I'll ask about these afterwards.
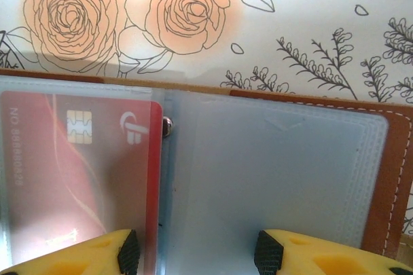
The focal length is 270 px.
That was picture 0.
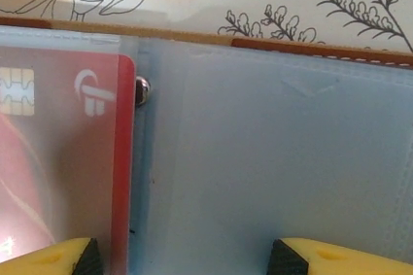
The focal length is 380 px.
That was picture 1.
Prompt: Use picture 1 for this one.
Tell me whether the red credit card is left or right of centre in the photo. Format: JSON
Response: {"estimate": "left"}

